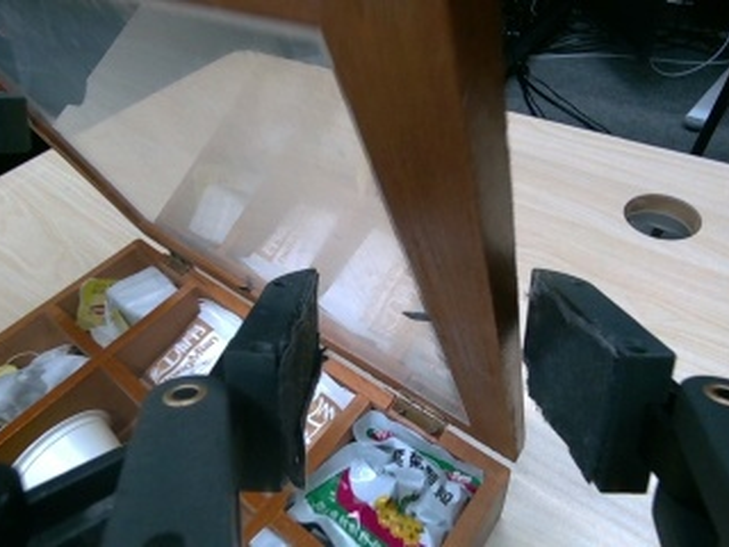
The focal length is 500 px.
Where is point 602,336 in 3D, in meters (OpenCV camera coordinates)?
(0.035, 0.009, 0.072)

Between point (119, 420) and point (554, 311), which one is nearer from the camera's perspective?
point (554, 311)

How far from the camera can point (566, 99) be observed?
1.59 m

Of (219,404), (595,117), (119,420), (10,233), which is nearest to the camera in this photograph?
(219,404)

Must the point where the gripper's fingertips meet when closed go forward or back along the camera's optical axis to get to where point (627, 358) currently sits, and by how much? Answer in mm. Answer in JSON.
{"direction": "back", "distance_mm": 45}

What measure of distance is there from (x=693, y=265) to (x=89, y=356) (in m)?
0.36

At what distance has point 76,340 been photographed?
0.26m

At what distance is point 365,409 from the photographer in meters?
0.21

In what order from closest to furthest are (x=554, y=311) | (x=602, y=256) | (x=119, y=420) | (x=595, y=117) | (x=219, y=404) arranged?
(x=219, y=404) < (x=554, y=311) < (x=119, y=420) < (x=602, y=256) < (x=595, y=117)

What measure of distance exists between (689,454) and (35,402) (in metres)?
0.28

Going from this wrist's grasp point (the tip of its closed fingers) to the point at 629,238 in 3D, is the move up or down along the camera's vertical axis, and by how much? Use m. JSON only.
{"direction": "up", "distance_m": 0.031}

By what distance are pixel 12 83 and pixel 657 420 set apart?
0.26m

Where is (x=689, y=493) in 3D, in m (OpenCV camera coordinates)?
(0.042, 0.029, 0.063)

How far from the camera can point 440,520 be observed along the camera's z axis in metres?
0.19

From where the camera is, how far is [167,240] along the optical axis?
285mm

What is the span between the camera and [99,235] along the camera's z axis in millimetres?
410

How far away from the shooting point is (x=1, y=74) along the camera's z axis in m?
0.21

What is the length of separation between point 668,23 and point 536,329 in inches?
85.31

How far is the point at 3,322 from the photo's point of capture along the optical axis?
0.35 meters

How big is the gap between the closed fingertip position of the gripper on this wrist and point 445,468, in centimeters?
11.7

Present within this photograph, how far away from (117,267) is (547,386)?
0.29m

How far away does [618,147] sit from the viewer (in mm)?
402

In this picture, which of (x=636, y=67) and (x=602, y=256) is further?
(x=636, y=67)

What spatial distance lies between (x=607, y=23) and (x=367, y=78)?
1.88 m

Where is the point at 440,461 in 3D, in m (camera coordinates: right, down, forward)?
(0.031, 0.077, 0.201)

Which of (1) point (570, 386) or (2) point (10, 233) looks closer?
(1) point (570, 386)

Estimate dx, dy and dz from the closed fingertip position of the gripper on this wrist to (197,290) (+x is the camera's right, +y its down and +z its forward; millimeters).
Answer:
(-106, 3, 168)
